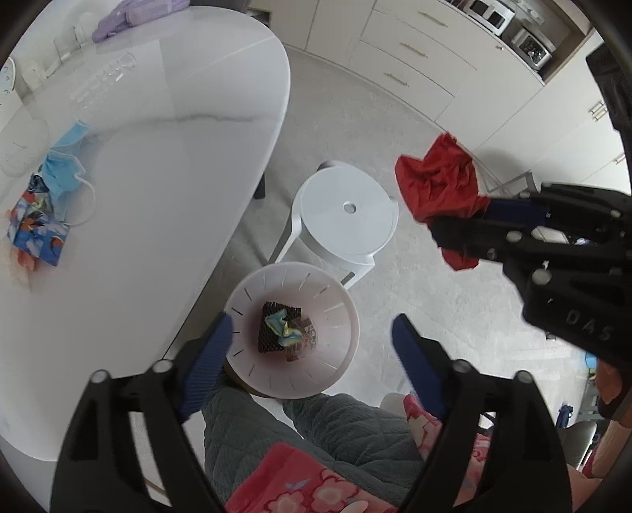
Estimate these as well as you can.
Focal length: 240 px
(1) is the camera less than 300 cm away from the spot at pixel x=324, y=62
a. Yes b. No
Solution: a. Yes
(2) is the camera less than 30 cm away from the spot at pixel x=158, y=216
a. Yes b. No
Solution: a. Yes
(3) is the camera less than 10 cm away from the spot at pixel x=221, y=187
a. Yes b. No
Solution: b. No
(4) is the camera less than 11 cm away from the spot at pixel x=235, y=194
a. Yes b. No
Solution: b. No
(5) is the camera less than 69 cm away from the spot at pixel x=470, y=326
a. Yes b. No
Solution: b. No
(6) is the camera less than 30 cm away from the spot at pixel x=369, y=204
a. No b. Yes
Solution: a. No
